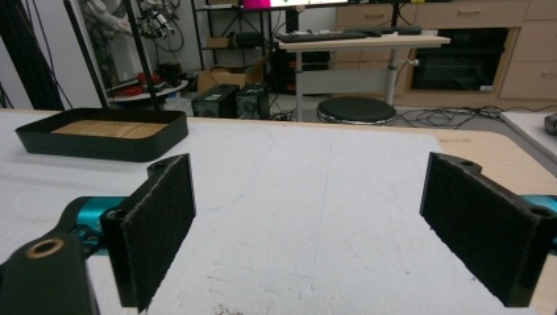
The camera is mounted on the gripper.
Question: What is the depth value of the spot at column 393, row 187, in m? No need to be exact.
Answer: 0.26 meters.

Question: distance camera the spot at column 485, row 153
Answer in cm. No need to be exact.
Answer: 36 centimeters.

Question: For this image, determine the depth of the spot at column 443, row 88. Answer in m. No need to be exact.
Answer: 2.38 meters.

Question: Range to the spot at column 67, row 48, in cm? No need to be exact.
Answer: 147 centimeters.

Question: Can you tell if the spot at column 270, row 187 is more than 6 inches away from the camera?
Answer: Yes.

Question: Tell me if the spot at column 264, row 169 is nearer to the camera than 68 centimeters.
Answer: Yes.

